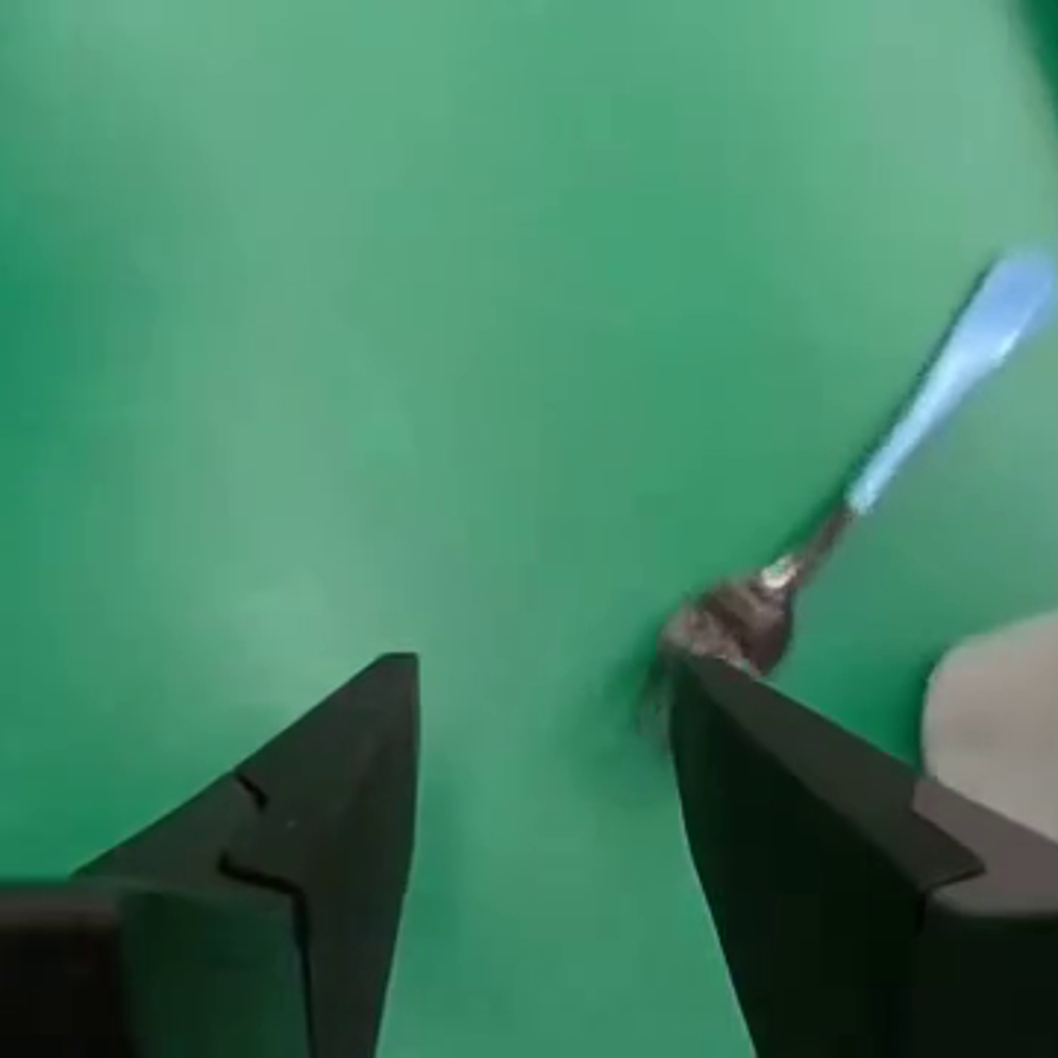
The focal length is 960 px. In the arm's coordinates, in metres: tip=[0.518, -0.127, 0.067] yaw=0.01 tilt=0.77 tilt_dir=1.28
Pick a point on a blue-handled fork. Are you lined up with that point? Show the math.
Blue-handled fork: pixel (921, 415)
Where the gripper would land if it went straight down: (418, 763)
Gap right in the picture ≈ 0.114 m
Gap up in the picture ≈ 0.081 m
Picture right, in the arm's axes = (cos(yaw), sin(yaw)) = (cos(0.01), sin(0.01)) = (1.000, 0.010)
Picture up, in the arm's axes = (-sin(yaw), cos(yaw)) = (-0.010, 1.000)
Move = gap right × picture right + gap up × picture up = 0.114 × (1.000, 0.010) + 0.081 × (-0.010, 1.000) = (0.113, 0.082) m
New position = tip + move = (0.518, -0.127) + (0.113, 0.082) = (0.631, -0.045) m
Length of the move = √(0.113² + 0.082²) = 0.140 m
Lined up (within 0.02 m)? 0.140 ≥ 0.02, so no
